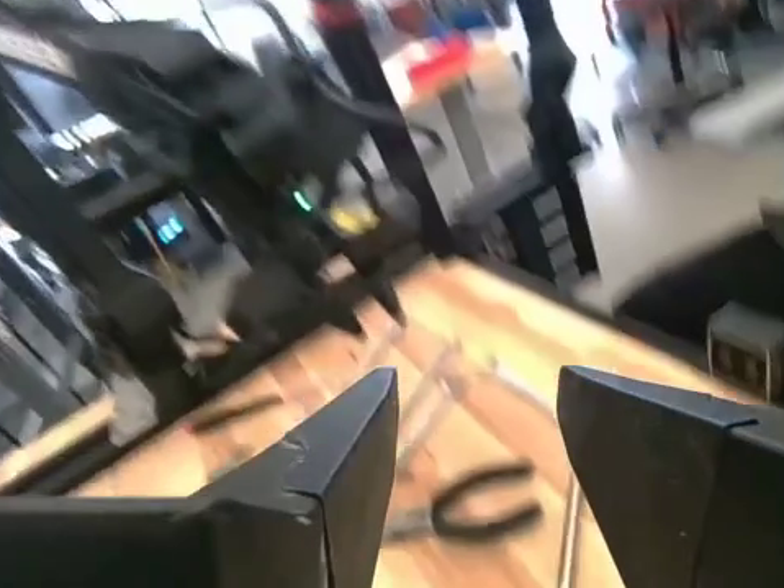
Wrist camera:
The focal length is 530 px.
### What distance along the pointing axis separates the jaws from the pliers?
Approx. 7.8 inches.

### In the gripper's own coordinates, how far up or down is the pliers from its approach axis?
Shift 8.6 inches down to line up.

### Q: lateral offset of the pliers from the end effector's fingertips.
Just about 1.1 inches left.

